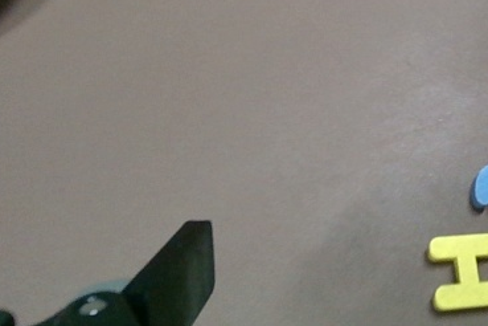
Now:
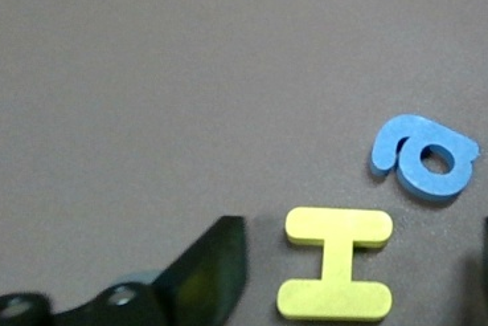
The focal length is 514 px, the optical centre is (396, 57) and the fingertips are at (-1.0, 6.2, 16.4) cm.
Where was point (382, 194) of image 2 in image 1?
[483, 220]
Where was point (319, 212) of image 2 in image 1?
[450, 239]
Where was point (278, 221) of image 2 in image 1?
[417, 246]
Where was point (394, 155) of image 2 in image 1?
out of view
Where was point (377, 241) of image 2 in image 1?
out of view
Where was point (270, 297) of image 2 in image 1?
[425, 298]
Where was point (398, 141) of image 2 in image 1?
out of view
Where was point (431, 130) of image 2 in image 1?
out of view
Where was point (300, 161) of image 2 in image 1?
[425, 201]
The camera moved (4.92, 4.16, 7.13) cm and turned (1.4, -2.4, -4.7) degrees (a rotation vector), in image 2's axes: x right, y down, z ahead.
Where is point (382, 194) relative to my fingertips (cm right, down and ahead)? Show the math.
Match in image 1: (483, 220)
Lens distortion: small
Without the rotation = (483, 220) rotated by (-1.4, 2.4, 4.7) degrees = (492, 243)
Disparity in x = 492 − 382 = 110 px
Pixels from centre = 492 − 396 = 96 px
Depth = (focal length × move right − pixels from centre × move ahead) / disparity = (514 × 4.92 − 96 × 7.13) / 110 = (2528.88 − 684.48) / 110 = 1844.4 / 110 = 16.8 cm
Right of the camera = (x − centre x) × depth / focal length = (382 − 396) × 16.8 / 514 = -0.5 cm
Down from the camera = (y − centre y) × depth / focal length = (194 − 57) × 16.8 / 514 = 4.5 cm
From the fingertips = (right, down, depth) − fingertips = (-0.5, 4.5, 16.8) − (-1.0, 6.2, 16.4) = (0.5, -1.7, 0.4) cm
Between the fingers? maybe
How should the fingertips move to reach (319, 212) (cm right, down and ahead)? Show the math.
Match in image 1: (450, 239)
Lens distortion: small
Without the rotation = (450, 239) rotated by (-1.4, 2.4, 4.7) degrees = (457, 259)
Disparity in x = 457 − 319 = 138 px
Pixels from centre = 457 − 396 = 61 px
Depth = (focal length × move right − pixels from centre × move ahead) / disparity = (514 × 4.92 − 61 × 7.13) / 138 = (2528.88 − 434.93) / 138 = 2093.95 / 138 = 15.2 cm
Right of the camera = (x − centre x) × depth / focal length = (319 − 396) × 15.2 / 514 = -2.3 cm
Down from the camera = (y − centre y) × depth / focal length = (212 − 57) × 15.2 / 514 = 4.6 cm
From the fingertips = (right, down, depth) − fingertips = (-2.3, 4.6, 15.2) − (-1.0, 6.2, 16.4) = (-1.3, -1.6, -1.2) cm
Between the fingers? maybe
